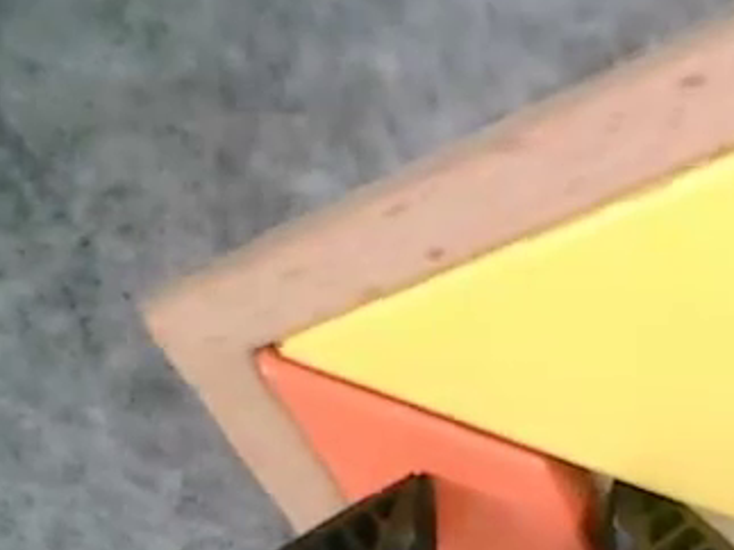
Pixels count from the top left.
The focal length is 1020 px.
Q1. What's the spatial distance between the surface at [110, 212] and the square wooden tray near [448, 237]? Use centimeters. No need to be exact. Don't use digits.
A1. four centimetres

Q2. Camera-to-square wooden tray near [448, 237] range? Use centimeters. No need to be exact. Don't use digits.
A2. eleven centimetres

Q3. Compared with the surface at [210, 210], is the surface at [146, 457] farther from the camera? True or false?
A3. true

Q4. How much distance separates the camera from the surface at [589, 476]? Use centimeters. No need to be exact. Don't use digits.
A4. twelve centimetres

